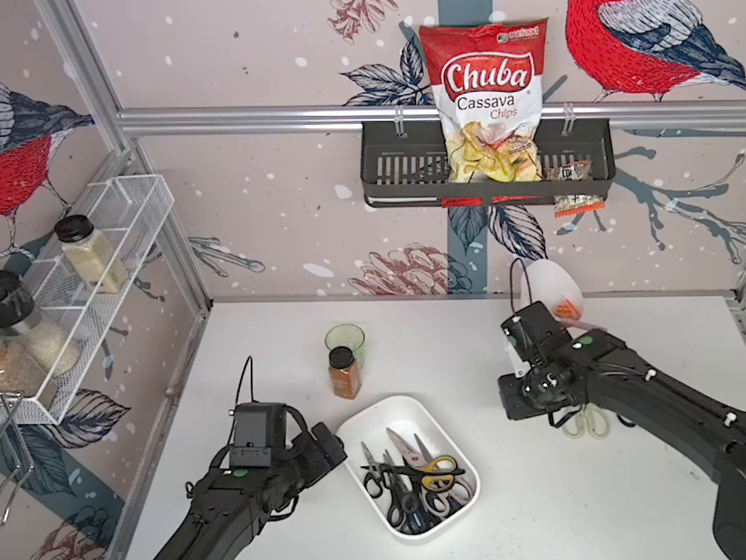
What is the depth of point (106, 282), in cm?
77.4
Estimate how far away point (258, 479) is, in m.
0.632
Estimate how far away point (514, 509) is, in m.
0.924
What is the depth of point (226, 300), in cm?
125.9
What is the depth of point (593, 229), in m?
1.181
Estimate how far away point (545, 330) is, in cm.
72.7
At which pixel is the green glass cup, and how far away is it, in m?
(342, 335), 1.097 m
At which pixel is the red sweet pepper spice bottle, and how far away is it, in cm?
(345, 372), 101.7 cm
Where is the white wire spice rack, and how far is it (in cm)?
(77, 294), 80.6 cm
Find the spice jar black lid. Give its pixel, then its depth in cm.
(88, 249), 74.4 cm
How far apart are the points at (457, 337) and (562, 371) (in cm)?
58.0
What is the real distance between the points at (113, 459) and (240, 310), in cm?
39.4
